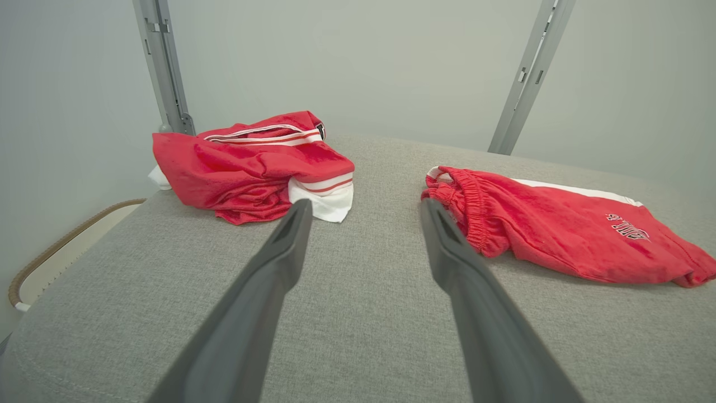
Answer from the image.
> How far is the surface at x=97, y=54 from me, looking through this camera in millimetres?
Somewhere near 526 mm.
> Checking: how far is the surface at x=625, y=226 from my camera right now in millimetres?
Roughly 305 mm.
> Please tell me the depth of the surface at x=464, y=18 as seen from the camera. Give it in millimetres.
Looks like 671 mm.
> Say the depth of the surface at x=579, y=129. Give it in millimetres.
Maybe 773 mm.
